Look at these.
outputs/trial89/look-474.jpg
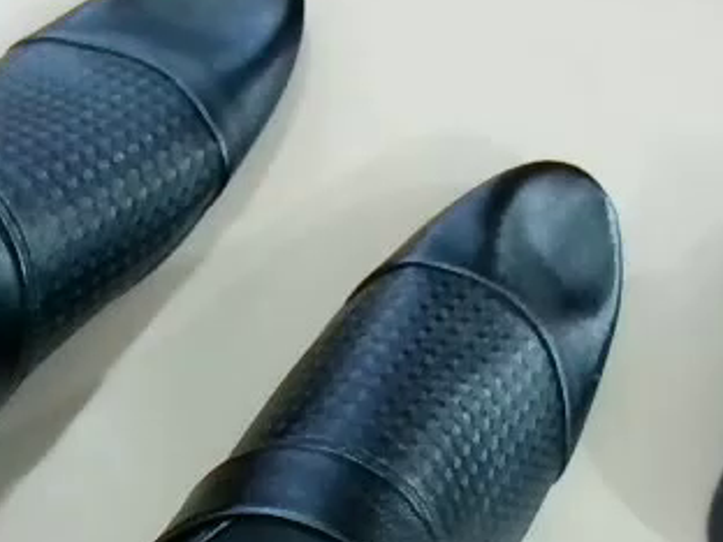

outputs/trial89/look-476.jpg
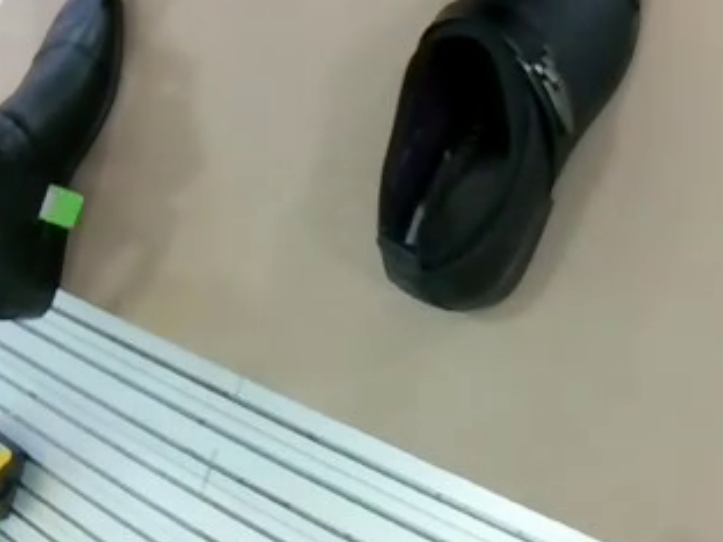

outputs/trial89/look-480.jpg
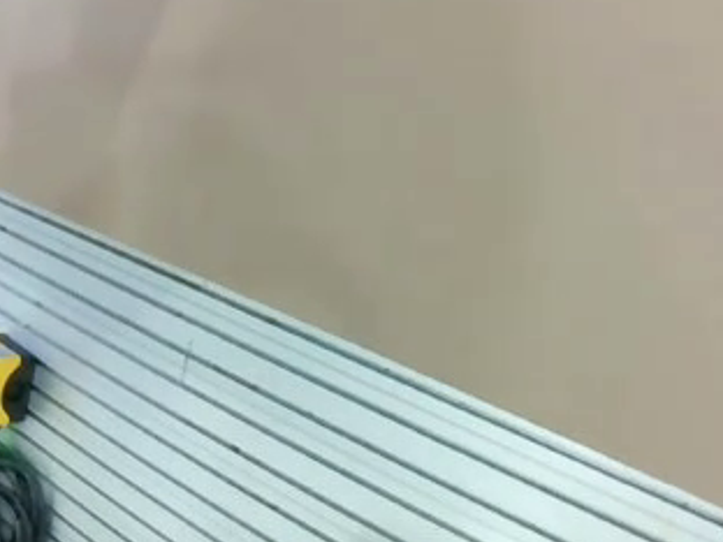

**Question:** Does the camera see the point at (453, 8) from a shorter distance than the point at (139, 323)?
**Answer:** Yes.

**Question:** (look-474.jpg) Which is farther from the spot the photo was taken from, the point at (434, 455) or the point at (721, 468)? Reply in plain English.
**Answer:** Between the point at (434, 455) and the point at (721, 468), the object deeper in the scene is the point at (721, 468).

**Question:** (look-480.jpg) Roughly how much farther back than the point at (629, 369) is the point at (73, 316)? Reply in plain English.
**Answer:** Along the depth axis, the point at (73, 316) lies beyond the point at (629, 369) by 43.3 cm.

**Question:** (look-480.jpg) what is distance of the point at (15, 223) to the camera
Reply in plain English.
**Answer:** The camera sees the point at (15, 223) at a depth of 89.4 cm.

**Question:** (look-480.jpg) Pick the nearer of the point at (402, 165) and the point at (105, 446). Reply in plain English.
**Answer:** In the depth comparison of the point at (402, 165) and the point at (105, 446), the closer one is the point at (402, 165).

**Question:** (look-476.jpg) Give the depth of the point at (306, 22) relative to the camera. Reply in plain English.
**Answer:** The camera's distance to the point at (306, 22) comes out to 54.3 cm.

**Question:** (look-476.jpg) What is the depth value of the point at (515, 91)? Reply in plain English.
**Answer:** The image puts the point at (515, 91) at a depth of 38.0 cm.

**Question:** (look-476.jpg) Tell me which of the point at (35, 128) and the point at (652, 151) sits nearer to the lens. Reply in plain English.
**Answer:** Of the point at (35, 128) and the point at (652, 151), the camera is closer to the point at (652, 151).

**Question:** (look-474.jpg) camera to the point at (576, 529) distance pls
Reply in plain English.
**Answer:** The point at (576, 529) sits 26.9 cm from the camera.

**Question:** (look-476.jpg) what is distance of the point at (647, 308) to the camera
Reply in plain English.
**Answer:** The depth at the point at (647, 308) is 42.3 cm.

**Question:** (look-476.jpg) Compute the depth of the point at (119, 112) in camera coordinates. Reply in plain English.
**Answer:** The distance between the lens and the point at (119, 112) is 60.8 cm.

